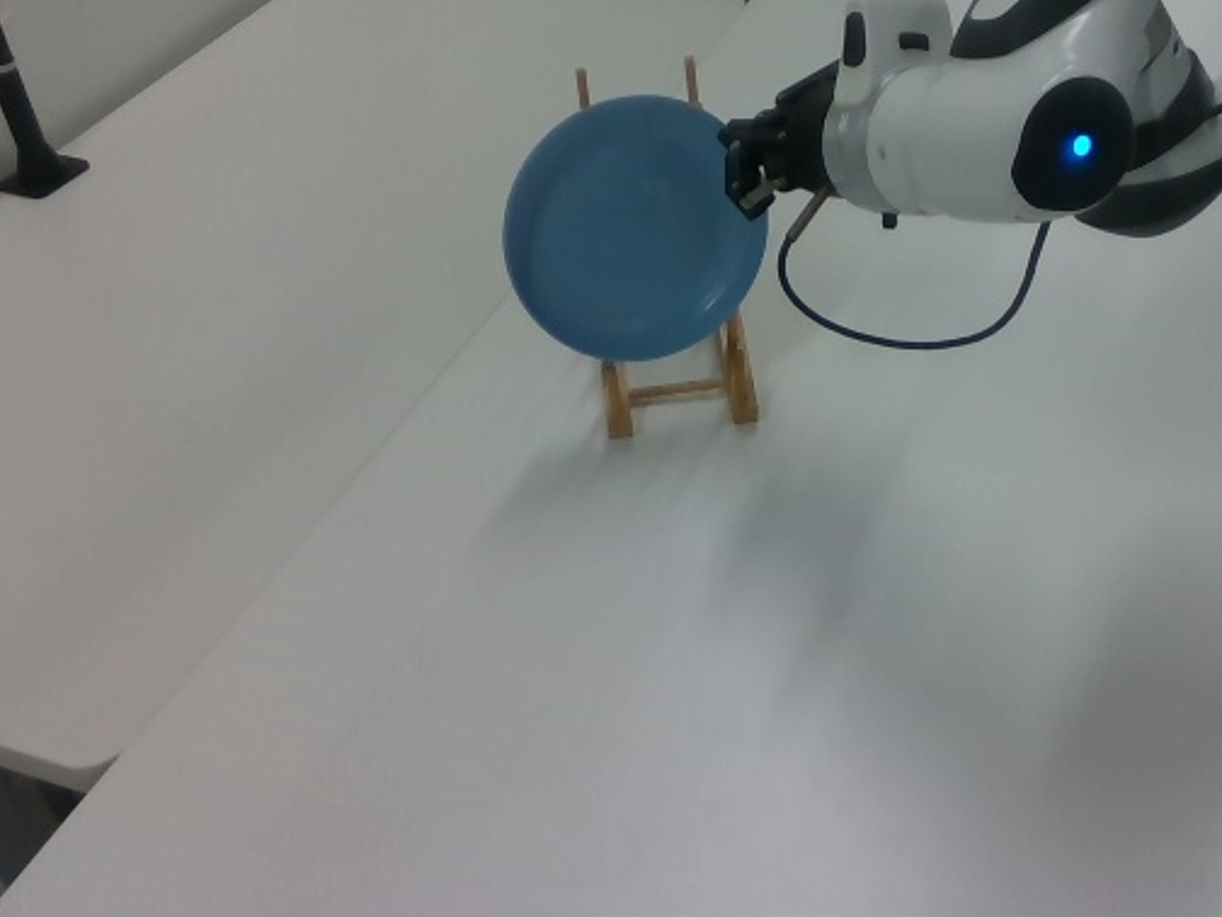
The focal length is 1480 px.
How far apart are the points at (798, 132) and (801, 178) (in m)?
0.03
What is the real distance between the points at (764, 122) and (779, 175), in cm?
7.1
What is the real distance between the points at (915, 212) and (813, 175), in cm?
8.8
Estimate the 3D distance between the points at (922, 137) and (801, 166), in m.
0.14
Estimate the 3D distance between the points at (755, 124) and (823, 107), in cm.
13.5
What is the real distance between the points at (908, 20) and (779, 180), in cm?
14.3
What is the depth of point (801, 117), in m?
0.92
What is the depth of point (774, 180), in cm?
96.0
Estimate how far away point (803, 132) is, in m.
0.91
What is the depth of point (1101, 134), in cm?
75.2
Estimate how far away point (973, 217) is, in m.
0.80
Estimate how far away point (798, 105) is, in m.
0.93
